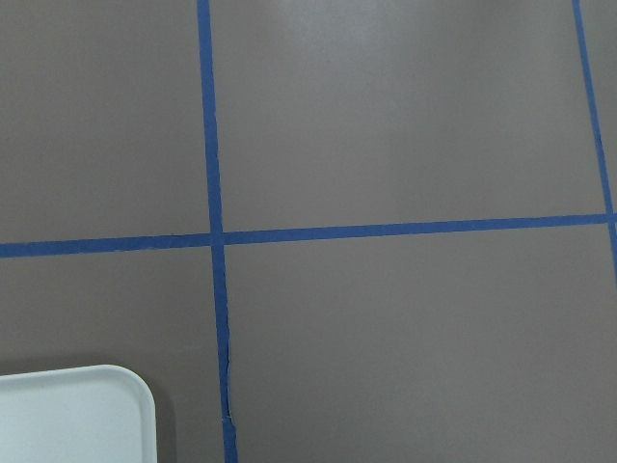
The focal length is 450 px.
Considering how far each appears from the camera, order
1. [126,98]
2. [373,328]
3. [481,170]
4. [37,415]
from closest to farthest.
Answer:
[37,415]
[126,98]
[373,328]
[481,170]

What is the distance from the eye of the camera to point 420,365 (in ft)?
1.267

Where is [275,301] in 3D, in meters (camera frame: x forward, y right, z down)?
(0.358, -0.027, 0.054)

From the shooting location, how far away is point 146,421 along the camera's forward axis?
1.046ft

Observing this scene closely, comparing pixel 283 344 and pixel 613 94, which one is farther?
pixel 613 94

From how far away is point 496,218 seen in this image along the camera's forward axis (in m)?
0.423

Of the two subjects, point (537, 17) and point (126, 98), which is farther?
point (537, 17)

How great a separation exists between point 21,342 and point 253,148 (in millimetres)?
218

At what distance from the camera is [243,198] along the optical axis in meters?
0.359

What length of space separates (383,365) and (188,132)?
0.248 metres

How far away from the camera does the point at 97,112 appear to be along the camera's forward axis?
13.23 inches

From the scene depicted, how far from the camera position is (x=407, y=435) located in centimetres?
37.6

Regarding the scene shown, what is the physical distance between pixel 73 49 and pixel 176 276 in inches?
7.37

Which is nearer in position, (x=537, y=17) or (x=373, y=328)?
(x=373, y=328)

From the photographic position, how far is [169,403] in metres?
0.328

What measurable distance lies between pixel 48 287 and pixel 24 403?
7.9 cm

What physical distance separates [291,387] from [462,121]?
0.940 feet

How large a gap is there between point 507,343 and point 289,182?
248 millimetres

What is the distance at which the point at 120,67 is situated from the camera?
13.54 inches

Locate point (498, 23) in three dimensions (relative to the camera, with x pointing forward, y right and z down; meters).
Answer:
(0.449, 0.191, -0.212)

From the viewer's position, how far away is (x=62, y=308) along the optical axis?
316mm

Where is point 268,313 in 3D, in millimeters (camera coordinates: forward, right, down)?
(355, -32, 62)

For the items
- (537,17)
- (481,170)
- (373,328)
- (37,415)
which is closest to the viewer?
(37,415)
